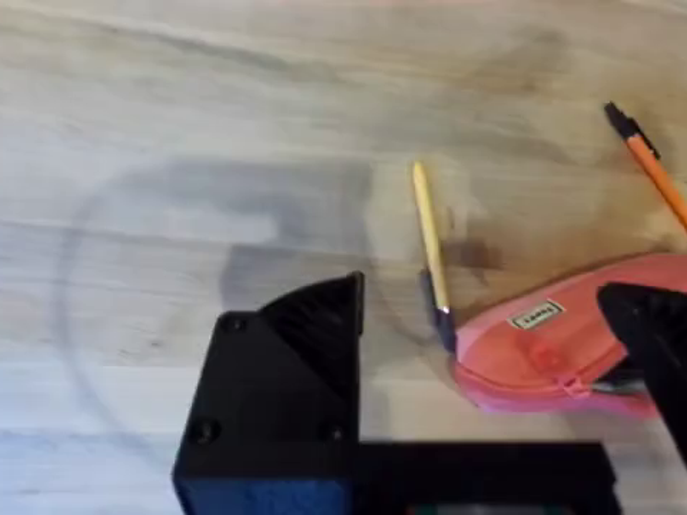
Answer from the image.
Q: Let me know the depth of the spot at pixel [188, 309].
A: ~0.380 metres
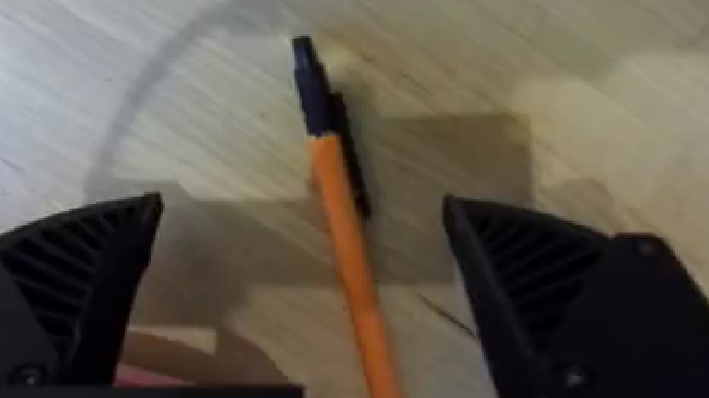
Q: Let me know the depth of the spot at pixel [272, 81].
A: ~0.210 metres
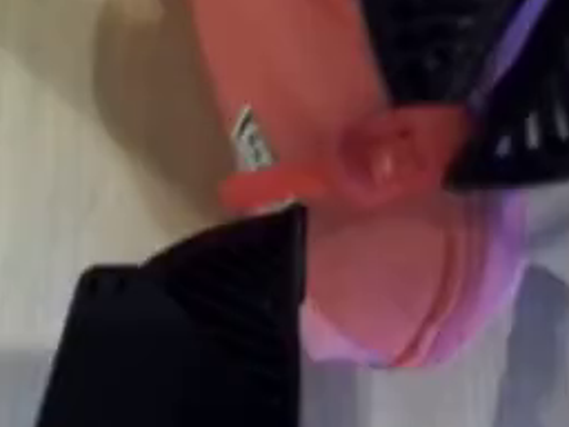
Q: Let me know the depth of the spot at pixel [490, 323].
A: ~0.274 metres
